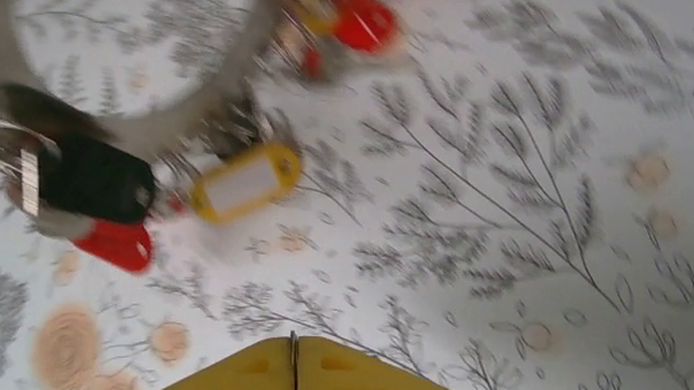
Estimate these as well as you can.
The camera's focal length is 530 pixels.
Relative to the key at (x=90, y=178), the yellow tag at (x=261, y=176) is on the right in the image.
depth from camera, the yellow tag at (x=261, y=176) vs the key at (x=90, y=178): farther
